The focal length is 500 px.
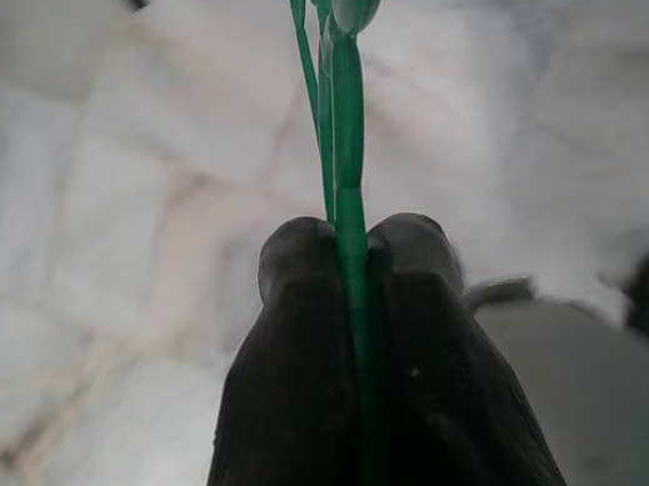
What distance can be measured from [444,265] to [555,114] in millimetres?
628

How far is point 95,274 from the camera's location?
72.5 cm

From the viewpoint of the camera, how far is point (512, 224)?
62.0 centimetres

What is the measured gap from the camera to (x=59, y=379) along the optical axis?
2.365 feet

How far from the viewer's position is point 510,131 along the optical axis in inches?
24.79

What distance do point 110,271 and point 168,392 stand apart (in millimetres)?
194

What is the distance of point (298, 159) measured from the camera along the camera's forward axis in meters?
0.663

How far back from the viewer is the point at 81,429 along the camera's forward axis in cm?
71.1

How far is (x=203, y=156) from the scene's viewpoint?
686 millimetres

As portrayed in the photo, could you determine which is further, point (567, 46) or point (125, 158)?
point (125, 158)

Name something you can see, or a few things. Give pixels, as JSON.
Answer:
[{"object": "green hanger", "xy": [335, 76]}]

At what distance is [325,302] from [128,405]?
0.716 meters

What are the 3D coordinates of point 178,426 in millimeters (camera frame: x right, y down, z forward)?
(-200, 251, 680)

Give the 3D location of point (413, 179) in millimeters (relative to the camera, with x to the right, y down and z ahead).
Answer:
(113, -82, 646)

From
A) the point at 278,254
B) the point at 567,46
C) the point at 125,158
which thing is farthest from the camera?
the point at 125,158

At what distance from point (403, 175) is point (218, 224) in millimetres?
258

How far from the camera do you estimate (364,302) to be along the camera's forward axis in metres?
0.077

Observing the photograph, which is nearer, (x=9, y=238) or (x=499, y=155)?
(x=499, y=155)
